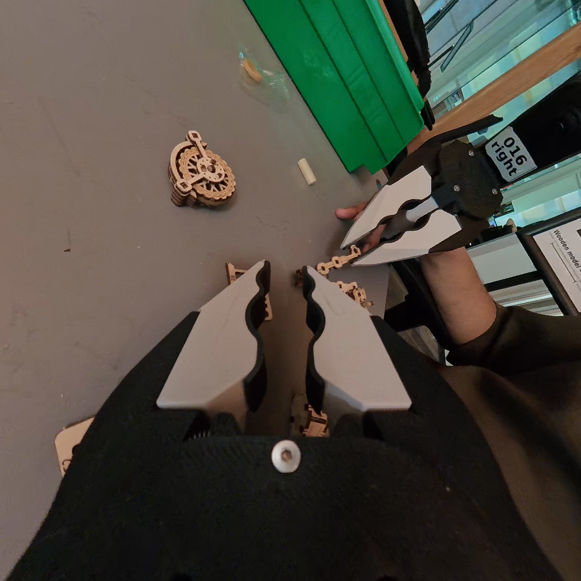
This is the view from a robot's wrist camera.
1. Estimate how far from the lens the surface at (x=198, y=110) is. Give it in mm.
Estimated at 176 millimeters.
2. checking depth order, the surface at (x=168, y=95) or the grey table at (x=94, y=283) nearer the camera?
Should be the grey table at (x=94, y=283).
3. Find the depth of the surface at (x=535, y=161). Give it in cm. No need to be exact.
I'd say 18 centimeters.
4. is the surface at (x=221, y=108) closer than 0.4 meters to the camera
yes
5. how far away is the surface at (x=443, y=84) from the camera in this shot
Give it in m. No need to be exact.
Somewhere near 3.98 meters.
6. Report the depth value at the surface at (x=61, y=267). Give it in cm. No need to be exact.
About 10 centimeters.
